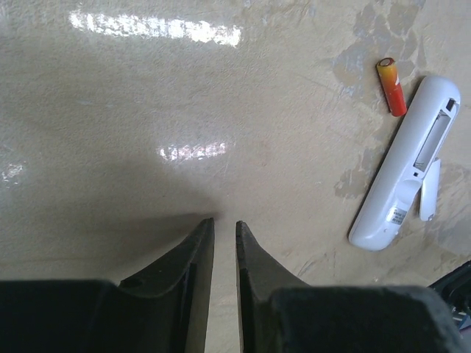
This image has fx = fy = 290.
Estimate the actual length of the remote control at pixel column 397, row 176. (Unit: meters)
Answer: around 0.140 m
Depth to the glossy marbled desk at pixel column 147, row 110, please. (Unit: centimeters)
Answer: Around 12.2 cm.
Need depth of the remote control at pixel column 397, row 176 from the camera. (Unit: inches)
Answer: That's 8.3 in.
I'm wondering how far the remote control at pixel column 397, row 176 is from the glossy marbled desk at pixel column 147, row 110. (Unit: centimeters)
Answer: ~18.3 cm
